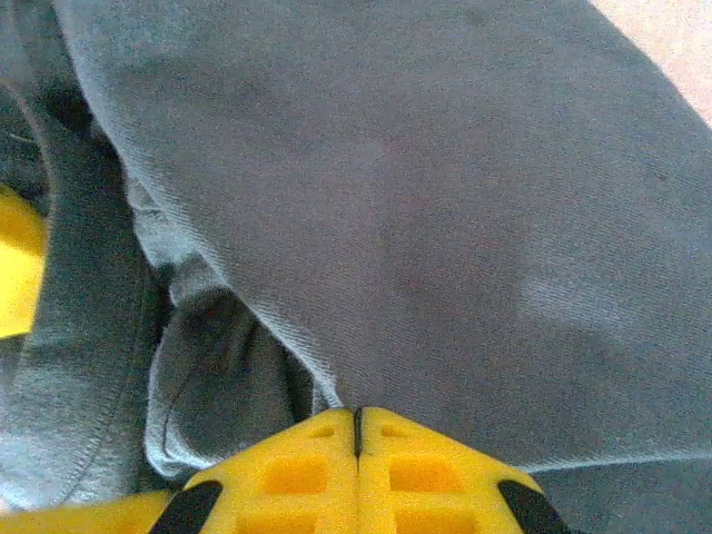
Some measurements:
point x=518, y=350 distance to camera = 100 mm
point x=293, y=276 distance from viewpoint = 95 mm
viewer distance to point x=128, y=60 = 101 mm
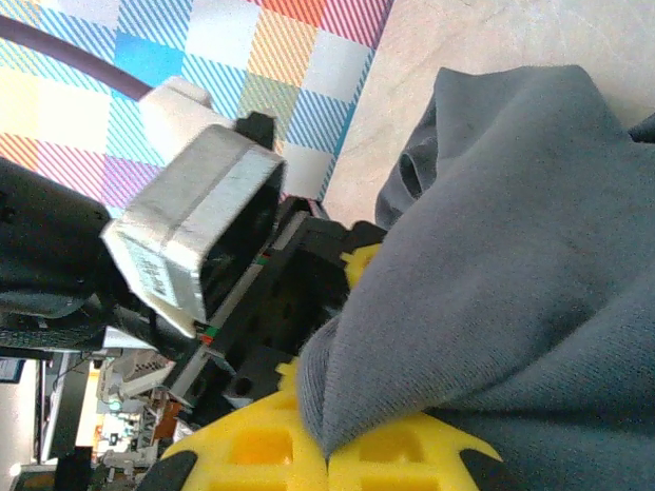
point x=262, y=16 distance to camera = 577 mm
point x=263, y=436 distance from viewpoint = 71 mm
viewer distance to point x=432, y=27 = 453 mm
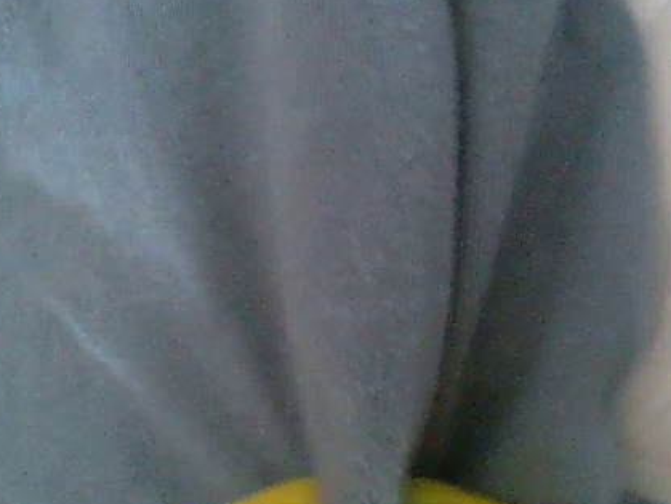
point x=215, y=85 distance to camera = 119 mm
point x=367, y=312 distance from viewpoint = 90 mm
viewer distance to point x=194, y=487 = 114 mm
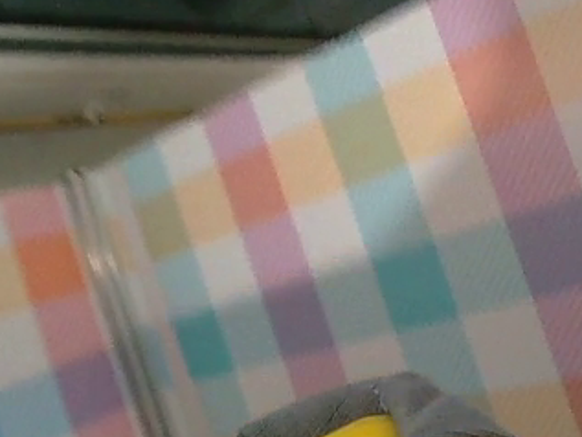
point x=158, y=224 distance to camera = 1028 mm
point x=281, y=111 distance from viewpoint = 868 mm
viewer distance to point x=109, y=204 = 1081 mm
